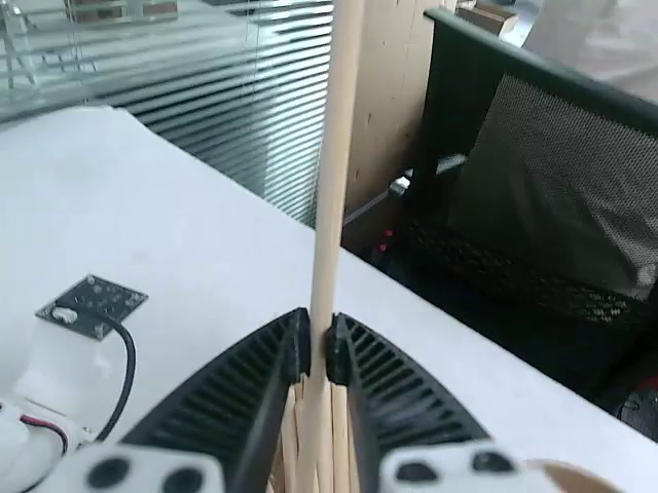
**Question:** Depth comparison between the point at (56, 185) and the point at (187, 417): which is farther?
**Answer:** point at (56, 185)

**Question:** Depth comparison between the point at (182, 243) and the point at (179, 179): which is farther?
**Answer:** point at (179, 179)

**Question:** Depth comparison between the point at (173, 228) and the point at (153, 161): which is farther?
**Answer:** point at (153, 161)

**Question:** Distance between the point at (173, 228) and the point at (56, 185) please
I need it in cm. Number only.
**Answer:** 14.1

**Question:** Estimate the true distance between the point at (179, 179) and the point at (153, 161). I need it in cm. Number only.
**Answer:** 4.6

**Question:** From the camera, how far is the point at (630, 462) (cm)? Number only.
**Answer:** 36.0

